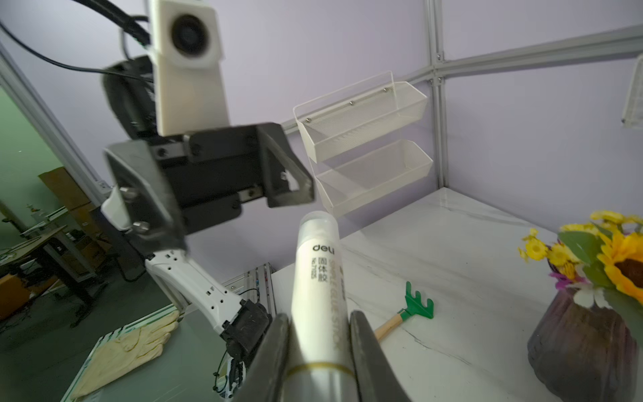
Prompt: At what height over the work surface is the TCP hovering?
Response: Approximately 39.7 cm.

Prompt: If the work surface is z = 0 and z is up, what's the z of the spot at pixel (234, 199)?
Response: Approximately 41.9 cm.

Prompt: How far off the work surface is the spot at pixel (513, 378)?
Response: Approximately 0.0 cm.

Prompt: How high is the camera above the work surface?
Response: Approximately 48.0 cm.

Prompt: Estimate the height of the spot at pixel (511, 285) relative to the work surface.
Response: Approximately 0.0 cm.

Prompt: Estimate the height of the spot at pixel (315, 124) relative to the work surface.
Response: Approximately 37.0 cm.

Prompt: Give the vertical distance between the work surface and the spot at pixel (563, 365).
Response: Approximately 7.4 cm.

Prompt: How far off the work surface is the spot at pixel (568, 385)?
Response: Approximately 4.3 cm.

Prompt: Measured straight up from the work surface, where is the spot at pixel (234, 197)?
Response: Approximately 42.1 cm.

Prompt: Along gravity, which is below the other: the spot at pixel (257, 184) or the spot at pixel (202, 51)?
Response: The spot at pixel (257, 184).

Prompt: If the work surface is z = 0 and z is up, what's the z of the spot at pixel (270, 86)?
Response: Approximately 49.7 cm.

